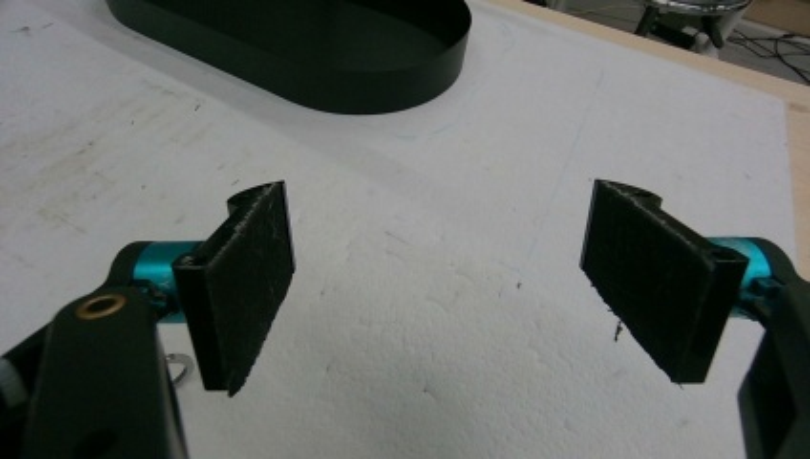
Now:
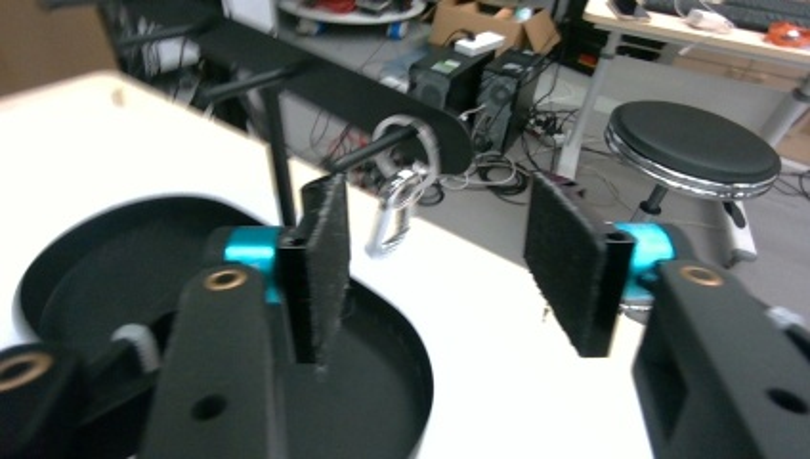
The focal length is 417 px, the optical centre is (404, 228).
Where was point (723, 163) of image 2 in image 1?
out of view
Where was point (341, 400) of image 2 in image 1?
[390, 49]
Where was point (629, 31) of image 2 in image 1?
out of view
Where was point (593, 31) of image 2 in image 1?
out of view
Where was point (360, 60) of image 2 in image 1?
out of view
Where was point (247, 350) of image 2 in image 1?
on the gripper
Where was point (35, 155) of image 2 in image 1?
out of view
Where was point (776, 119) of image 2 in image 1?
out of view
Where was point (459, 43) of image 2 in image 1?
out of view
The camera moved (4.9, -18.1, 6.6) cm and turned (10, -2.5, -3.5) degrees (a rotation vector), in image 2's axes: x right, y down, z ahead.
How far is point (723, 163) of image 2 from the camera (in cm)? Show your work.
Match in image 1: out of view, so can't triangulate
Depth by eye ≈ 74.7 cm
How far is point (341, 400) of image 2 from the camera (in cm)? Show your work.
Match in image 1: (390, 49)
Lens distortion: small
With the camera's turn undone = (390, 49) rotated by (-10, 2.5, 3.5) degrees = (417, 130)
Parallax in y = 130 - 400 = -270 px
Pixels from centre = 130 - 228 = -98 px
Depth = (focal length · move down - pixels from centre · move ahead) / parallax = (417 · (-18.1) - (-98) · 6.6) / (-270) = (-7547.7 - (-646.8)) / (-270) = -6900.9 / (-270) = 25.6 cm
